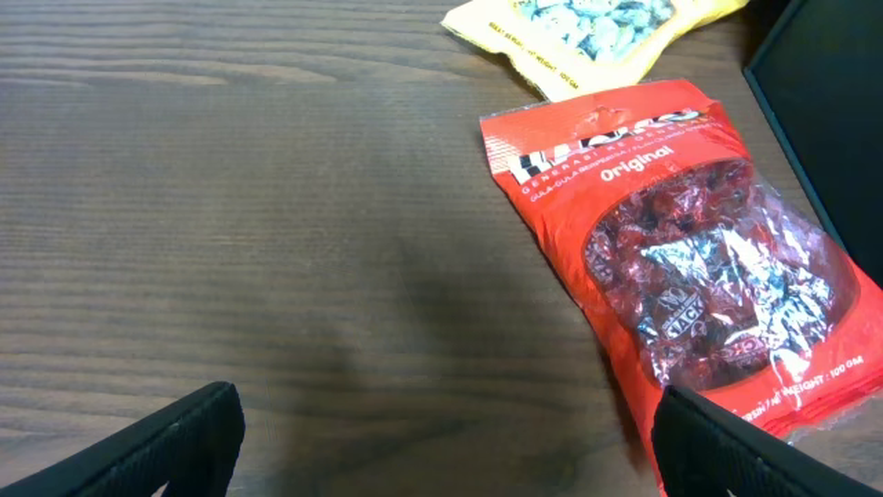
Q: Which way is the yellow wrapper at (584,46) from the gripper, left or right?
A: Right, I think.
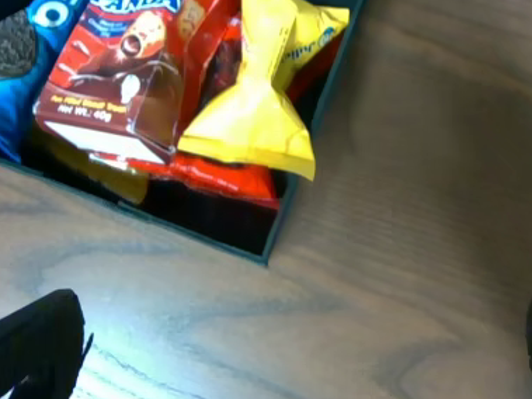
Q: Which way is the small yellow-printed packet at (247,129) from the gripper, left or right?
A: Left, I think.
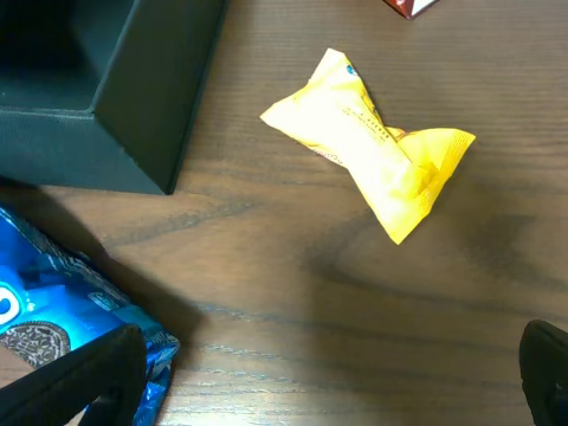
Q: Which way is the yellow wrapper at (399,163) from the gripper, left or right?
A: Right, I think.
